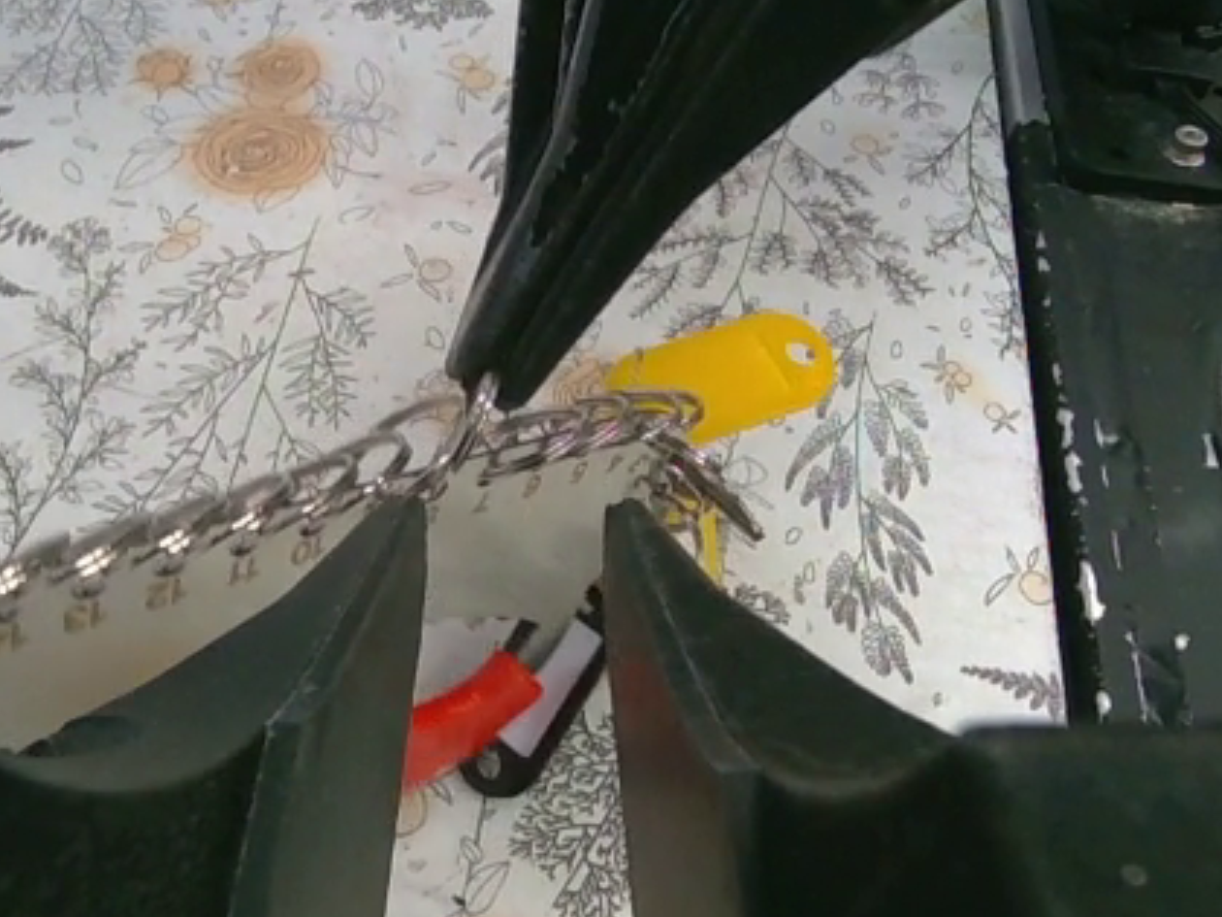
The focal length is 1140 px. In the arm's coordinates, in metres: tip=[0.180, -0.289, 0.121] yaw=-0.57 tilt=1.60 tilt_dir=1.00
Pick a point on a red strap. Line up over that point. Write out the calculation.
Red strap: pixel (461, 717)
Going straight down, the gripper lands at: (502, 817)
Offset right in the picture ≈ -0.008 m
Offset up in the picture ≈ 0.005 m
Picture right, in the arm's axes = (cos(yaw), sin(yaw)) = (cos(-0.57), sin(-0.57)) = (0.842, -0.540)
Picture up, in the arm's axes = (-sin(yaw), cos(yaw)) = (0.540, 0.842)
Move = offset right × picture right + offset up × picture up = -0.008 × (0.842, -0.540) + 0.005 × (0.540, 0.842) = (-0.004, 0.009) m
Goal = tip + move = (0.180, -0.289) + (-0.004, 0.009) = (0.176, -0.280) m
Distance to move = √((-0.004)² + 0.009²) = 0.010 m
Lined up to begin with (within 0.02 m)? 0.010 < 0.02, so yes
